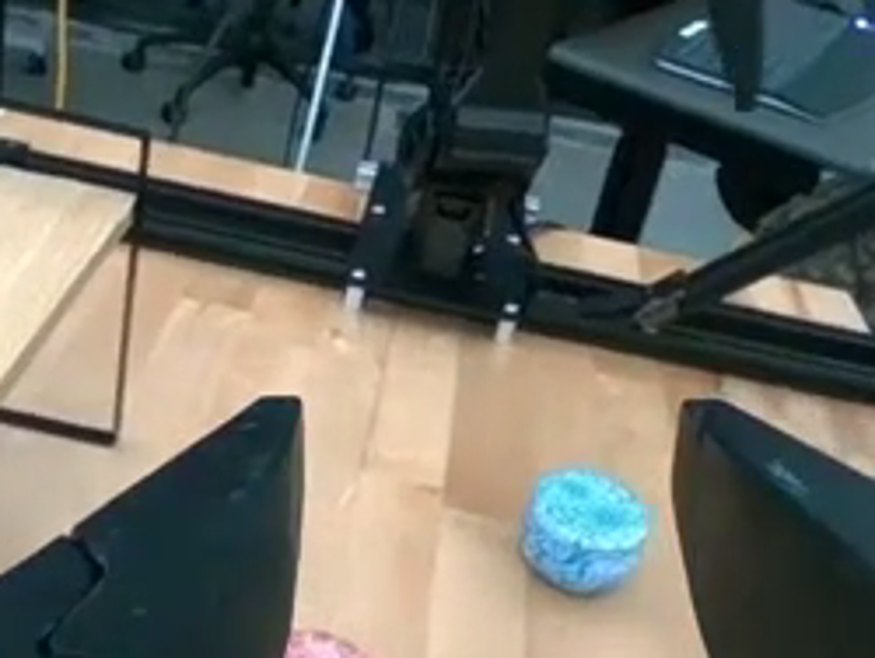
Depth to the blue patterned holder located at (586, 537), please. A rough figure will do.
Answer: 56cm
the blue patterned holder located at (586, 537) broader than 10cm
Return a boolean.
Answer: false
